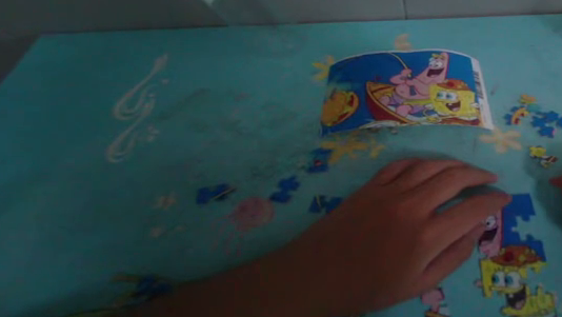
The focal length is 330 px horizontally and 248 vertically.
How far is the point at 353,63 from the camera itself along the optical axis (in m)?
0.30

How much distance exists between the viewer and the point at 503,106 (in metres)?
0.24

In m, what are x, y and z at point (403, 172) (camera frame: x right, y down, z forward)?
(0.076, 0.018, 0.229)

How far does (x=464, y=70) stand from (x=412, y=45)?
0.07m

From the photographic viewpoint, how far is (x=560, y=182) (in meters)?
0.19

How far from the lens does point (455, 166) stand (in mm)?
213

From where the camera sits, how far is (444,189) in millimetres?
203

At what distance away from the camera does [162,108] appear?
37.0cm

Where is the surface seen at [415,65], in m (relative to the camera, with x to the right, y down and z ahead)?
(0.102, -0.103, 0.264)

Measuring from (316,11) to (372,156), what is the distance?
205 millimetres

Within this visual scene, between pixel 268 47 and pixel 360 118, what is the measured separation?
162 mm

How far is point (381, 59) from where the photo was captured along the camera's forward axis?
0.28 meters

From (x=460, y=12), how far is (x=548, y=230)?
0.30m

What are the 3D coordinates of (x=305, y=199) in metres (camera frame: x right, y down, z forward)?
(0.018, 0.041, 0.284)

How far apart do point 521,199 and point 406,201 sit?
9.7 centimetres

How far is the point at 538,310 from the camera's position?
19.5 centimetres

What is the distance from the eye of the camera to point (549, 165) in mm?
214
